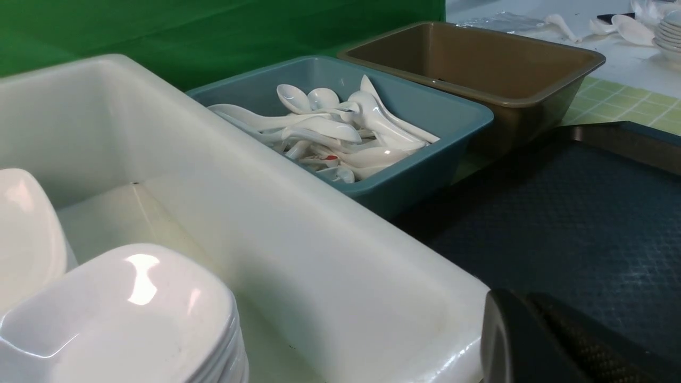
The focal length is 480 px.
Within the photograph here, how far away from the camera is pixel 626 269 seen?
0.420m

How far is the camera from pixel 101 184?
1.844ft

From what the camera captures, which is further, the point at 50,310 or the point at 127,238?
the point at 127,238

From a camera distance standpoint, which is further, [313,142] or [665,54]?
[665,54]

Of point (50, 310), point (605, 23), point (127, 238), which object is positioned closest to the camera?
point (50, 310)

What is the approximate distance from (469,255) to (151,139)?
33.1 cm

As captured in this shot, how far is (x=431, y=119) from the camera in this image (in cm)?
57.0

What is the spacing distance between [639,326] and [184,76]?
55.0 centimetres

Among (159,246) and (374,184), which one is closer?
(159,246)

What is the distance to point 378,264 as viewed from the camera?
249 mm

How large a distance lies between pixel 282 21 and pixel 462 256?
419mm

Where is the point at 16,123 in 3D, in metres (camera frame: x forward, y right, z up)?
(0.487, -0.329, 0.075)

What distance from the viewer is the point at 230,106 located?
59.1 centimetres

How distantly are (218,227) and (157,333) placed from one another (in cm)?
14.1

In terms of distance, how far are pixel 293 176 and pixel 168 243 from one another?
0.774ft

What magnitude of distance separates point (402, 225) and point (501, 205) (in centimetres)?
11.0

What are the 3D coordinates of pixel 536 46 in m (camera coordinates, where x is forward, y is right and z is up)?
(0.700, 0.280, 0.220)

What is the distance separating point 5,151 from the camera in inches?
19.28

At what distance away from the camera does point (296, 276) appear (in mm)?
328

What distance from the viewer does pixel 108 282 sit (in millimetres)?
305

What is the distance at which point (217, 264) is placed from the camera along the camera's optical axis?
0.451 m

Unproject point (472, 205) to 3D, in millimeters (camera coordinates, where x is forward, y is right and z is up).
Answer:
(507, 137, -8)

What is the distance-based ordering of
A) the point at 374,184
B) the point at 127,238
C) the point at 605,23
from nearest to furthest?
1. the point at 374,184
2. the point at 127,238
3. the point at 605,23
